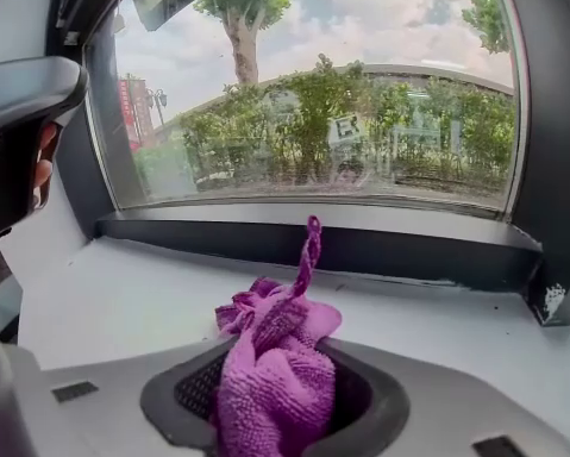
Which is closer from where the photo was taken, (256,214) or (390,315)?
(390,315)

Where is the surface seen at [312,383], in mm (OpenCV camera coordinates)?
(12, 66, 60)

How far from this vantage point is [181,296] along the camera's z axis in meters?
0.169

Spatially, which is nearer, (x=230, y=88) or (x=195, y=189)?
(x=230, y=88)

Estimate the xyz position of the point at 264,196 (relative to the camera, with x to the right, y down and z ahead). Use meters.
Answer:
(-0.029, -0.045, 0.253)

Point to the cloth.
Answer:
(267, 411)

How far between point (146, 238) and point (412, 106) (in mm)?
437

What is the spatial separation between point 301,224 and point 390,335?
4.55 inches

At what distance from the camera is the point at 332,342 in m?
0.082

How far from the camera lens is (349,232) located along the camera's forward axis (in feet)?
0.482

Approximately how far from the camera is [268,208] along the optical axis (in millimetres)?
211

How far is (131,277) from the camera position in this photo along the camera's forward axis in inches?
8.18

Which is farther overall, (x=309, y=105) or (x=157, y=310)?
(x=309, y=105)

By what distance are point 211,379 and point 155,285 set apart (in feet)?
0.599

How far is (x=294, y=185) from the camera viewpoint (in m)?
0.241

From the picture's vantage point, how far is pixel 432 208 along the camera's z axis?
0.168 meters

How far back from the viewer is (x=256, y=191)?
26.7 cm

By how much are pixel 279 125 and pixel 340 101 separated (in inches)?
3.14
